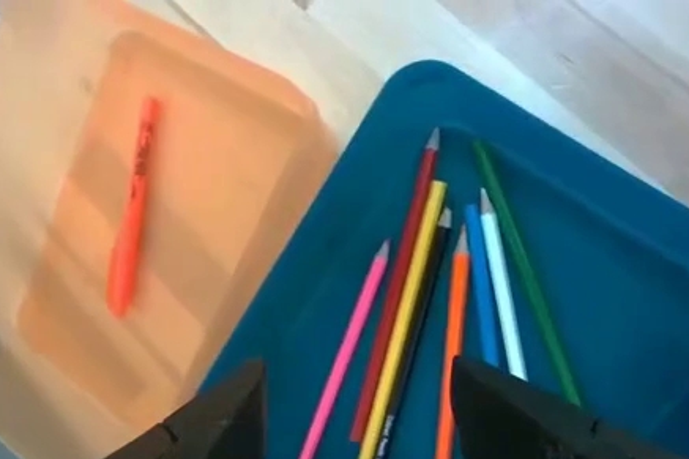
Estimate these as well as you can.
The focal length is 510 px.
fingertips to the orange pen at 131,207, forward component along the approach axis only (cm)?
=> about 22.2 centimeters
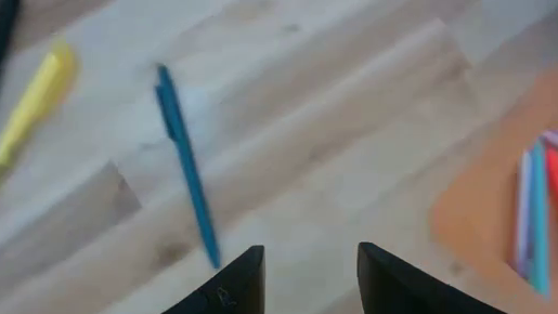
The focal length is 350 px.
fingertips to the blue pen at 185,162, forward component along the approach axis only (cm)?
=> about 13.9 centimeters
